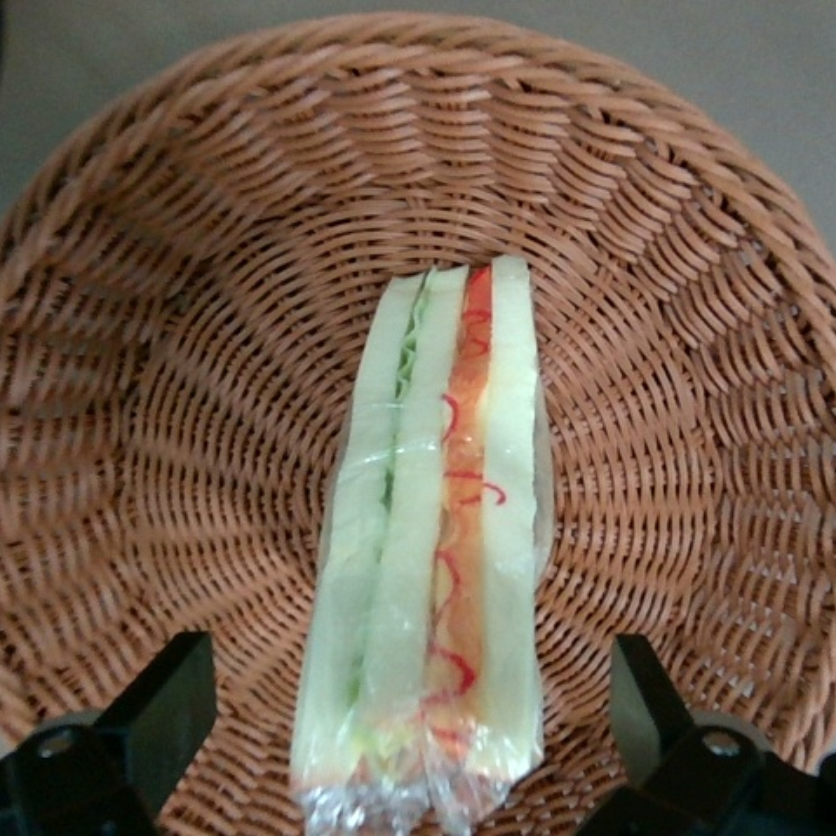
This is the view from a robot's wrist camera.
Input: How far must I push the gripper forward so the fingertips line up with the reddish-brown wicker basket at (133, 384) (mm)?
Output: 89
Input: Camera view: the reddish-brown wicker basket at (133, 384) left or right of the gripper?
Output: left
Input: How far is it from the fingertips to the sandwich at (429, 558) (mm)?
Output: 27
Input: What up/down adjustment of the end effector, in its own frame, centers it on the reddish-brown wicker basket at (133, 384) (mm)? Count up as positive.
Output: 54
